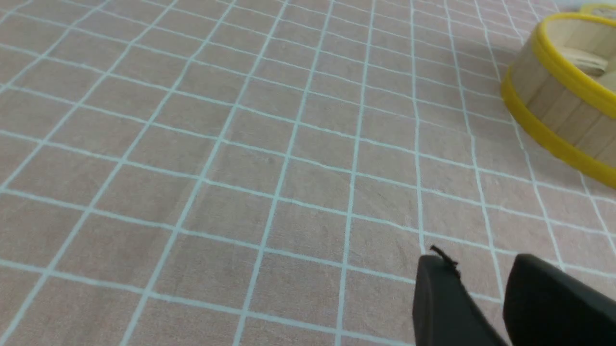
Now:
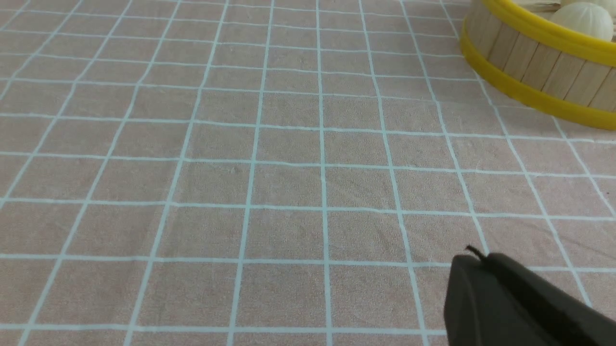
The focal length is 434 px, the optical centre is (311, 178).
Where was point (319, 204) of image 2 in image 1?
[345, 210]
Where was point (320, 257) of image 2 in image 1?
[339, 260]
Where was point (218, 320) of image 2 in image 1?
[232, 301]
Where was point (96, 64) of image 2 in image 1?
[150, 32]
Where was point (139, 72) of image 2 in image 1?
[193, 47]
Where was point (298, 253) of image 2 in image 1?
[318, 252]
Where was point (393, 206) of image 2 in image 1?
[416, 226]
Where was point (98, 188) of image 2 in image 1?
[135, 150]
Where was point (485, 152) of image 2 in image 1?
[512, 193]
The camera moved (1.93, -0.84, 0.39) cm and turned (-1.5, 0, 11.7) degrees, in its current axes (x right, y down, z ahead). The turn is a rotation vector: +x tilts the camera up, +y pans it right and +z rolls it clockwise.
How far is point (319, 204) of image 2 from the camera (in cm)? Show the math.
Match in image 1: (345, 210)
Lens distortion: small
Without the rotation = (345, 210) rotated by (1.5, 0, -11.7) degrees = (350, 191)
Parallax in x = 350 - 319 = 31 px
Pixels from centre = 350 - 311 = 39 px
Depth = (focal length * move right - pixels from centre * move ahead) / parallax = (434 * 1.93 - 39 * 0.39) / 31 = (837.62 - 15.21) / 31 = 822.41 / 31 = 26.5 cm
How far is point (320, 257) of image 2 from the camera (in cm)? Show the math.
Match in image 1: (339, 260)
Lens distortion: small
Without the rotation = (339, 260) rotated by (1.5, 0, -11.7) degrees = (354, 241)
Parallax in x = 354 - 320 = 34 px
Pixels from centre = 354 - 311 = 43 px
Depth = (focal length * move right - pixels from centre * move ahead) / parallax = (434 * 1.93 - 43 * 0.39) / 34 = (837.62 - 16.77) / 34 = 820.85 / 34 = 24.1 cm
